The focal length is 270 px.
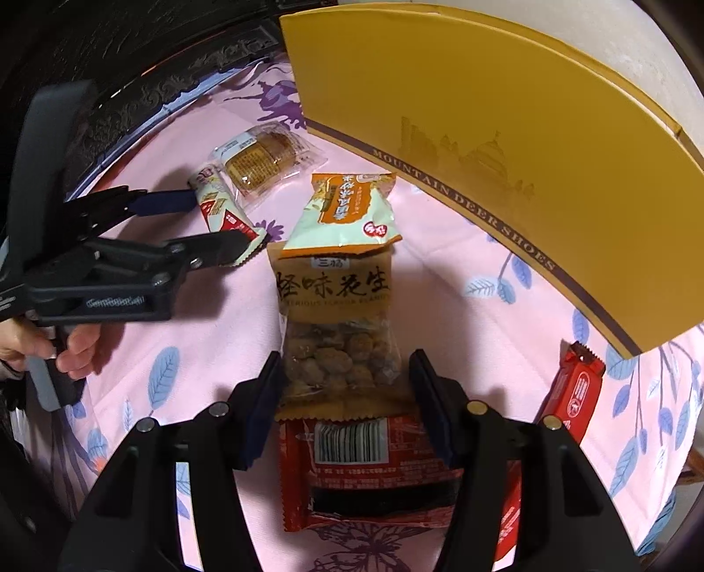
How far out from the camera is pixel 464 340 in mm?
125

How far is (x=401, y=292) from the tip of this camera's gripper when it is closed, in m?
0.045

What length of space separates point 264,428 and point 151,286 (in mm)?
70

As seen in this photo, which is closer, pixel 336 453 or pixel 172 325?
pixel 336 453

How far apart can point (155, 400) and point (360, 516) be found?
5.26 inches

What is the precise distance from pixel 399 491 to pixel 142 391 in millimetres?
159

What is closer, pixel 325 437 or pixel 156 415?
pixel 325 437

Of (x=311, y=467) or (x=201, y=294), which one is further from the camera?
(x=201, y=294)

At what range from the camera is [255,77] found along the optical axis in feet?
1.089

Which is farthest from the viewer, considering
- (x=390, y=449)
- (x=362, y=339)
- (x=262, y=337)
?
(x=262, y=337)

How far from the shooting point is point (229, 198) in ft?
0.569

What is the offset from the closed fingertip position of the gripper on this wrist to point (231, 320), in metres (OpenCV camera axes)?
(-0.069, -0.018, 0.014)

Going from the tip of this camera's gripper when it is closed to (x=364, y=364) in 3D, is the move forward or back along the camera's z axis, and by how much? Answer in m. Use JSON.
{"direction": "back", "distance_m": 0.023}

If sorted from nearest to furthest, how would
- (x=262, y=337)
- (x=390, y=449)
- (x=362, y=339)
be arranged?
(x=390, y=449) < (x=362, y=339) < (x=262, y=337)

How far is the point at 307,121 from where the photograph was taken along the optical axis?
8.28 inches

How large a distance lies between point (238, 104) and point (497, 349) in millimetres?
408

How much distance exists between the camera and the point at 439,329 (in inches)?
5.10

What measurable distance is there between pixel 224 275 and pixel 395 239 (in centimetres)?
10.7

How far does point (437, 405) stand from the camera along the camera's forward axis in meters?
0.080

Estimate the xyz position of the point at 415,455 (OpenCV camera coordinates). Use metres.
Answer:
(0.025, 0.063, 0.086)

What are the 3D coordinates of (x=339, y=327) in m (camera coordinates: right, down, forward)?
(-0.004, 0.016, 0.112)

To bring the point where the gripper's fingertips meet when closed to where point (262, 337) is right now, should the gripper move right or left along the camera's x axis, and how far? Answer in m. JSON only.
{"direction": "left", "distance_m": 0.047}

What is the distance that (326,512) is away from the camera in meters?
0.081

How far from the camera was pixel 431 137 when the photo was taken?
13.1 centimetres

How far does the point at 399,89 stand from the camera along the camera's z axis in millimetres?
118

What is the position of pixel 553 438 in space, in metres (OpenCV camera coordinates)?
(0.060, 0.044, 0.053)

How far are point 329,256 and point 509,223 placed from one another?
0.103 meters
